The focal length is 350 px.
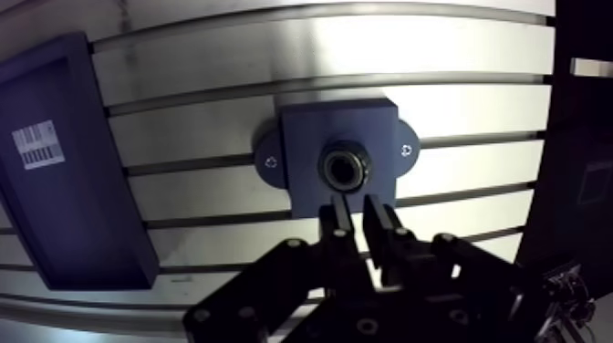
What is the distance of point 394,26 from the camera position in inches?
8.38

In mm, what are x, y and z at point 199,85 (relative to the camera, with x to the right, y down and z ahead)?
(-63, -61, 225)

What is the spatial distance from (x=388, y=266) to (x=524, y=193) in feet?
0.740

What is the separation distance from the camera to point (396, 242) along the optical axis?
5.14 inches

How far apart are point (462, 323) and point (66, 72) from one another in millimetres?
274

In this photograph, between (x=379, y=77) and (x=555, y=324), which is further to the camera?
(x=555, y=324)

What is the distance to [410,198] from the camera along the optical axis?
276 millimetres

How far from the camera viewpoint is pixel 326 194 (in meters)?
0.237

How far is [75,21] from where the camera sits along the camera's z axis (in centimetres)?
19.8

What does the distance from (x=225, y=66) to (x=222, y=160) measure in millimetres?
71

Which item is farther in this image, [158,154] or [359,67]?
[158,154]

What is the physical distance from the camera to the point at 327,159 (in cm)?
22.1

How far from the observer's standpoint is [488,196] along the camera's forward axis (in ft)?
0.902

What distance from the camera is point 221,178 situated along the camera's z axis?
0.258 meters

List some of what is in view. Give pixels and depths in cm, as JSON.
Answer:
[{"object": "unreadable barcode label", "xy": [37, 146], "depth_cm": 23.1}]

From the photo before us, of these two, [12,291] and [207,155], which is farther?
[12,291]

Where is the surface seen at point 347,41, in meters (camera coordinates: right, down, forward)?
(0.035, -0.088, 0.217)

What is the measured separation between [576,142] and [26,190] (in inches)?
77.28
